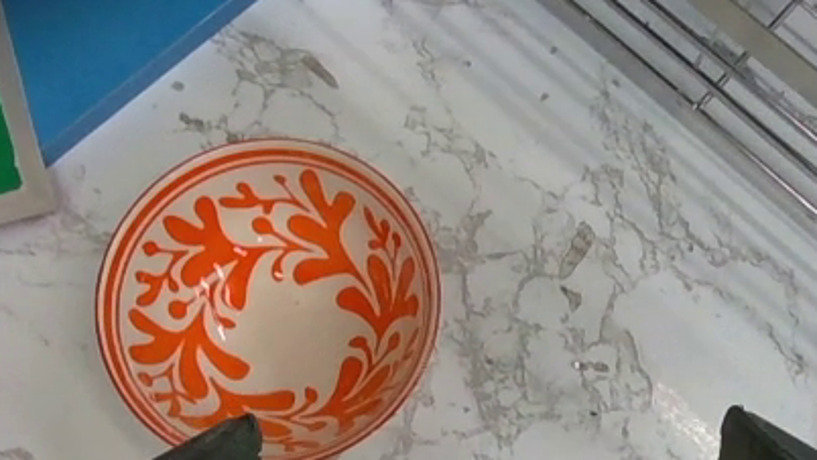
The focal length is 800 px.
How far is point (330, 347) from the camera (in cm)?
31.0
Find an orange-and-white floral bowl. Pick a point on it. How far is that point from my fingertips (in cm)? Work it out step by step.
Where the fingertips would meet: pixel (489, 432), depth: about 14.9 cm
Orange-and-white floral bowl: pixel (271, 279), depth: about 31.3 cm
Ahead = object depth - fingertip depth = 31.3 - 14.9 = 16.4 cm
Right of the fingertips: about -8.7 cm
Down from the fingertips: about -3.9 cm
Straight-line distance = sqrt(ahead^2 + right^2 + down^2) = sqrt(16.4^2 + (-8.7)^2 + (-3.9)^2) = 19.0 cm
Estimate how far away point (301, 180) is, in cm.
29.2
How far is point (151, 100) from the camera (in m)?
0.340
